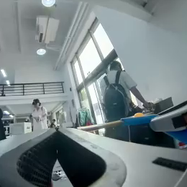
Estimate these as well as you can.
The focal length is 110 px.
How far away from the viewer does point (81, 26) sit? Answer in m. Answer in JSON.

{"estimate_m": 4.533}

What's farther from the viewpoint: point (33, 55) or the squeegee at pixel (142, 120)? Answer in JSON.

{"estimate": "point (33, 55)"}

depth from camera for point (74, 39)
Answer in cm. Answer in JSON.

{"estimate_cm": 523.8}

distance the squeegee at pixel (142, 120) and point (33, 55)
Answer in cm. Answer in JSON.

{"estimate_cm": 803.8}

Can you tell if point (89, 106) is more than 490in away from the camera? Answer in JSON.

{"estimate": false}

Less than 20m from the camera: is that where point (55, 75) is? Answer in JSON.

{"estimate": true}

